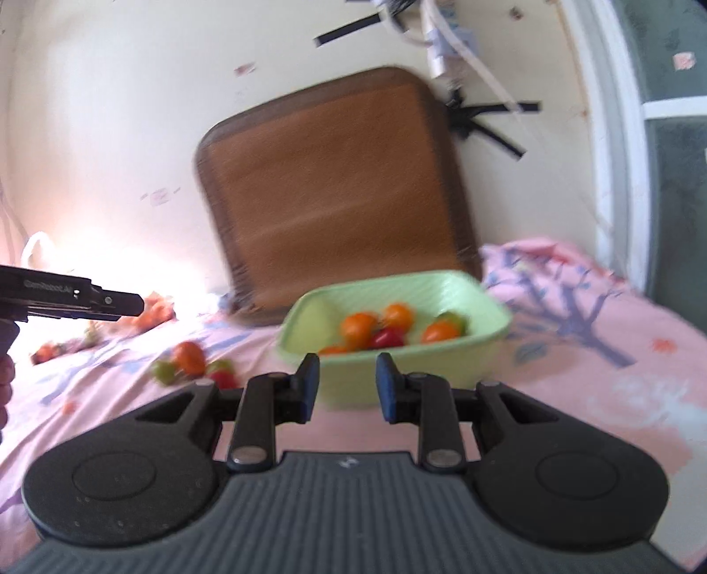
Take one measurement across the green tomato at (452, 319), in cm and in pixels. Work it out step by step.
True size ≈ 2.8 cm
Opposite edges: (441, 313), (467, 328)
Apparent size = √((467 − 441)² + (328 − 313)²) = 30 px
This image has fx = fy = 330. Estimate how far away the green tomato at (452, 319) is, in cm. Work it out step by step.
Depth = focal length × true size / apparent size = 330 × 2.8 / 30 = 30.8 cm
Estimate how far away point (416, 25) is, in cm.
38.6
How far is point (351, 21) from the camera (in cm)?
39.4
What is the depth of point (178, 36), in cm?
40.9
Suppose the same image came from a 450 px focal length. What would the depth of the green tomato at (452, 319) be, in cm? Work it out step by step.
Depth = focal length × true size / apparent size = 450 × 2.8 / 30 = 42.0 cm
